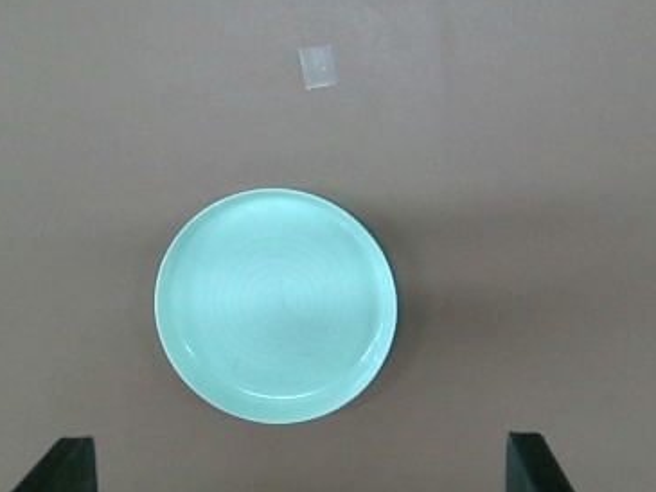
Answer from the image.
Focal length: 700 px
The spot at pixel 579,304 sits 53.8 centimetres from the camera.
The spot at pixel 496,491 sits 57.2 centimetres from the camera.
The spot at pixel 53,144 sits 53.7 centimetres from the camera.
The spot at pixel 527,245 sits 53.1 centimetres from the camera.
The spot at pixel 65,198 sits 54.5 centimetres from the camera.
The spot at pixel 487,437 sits 56.4 centimetres from the camera.
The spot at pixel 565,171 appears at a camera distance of 51.8 centimetres.
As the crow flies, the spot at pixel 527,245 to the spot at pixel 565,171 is 6.3 centimetres.
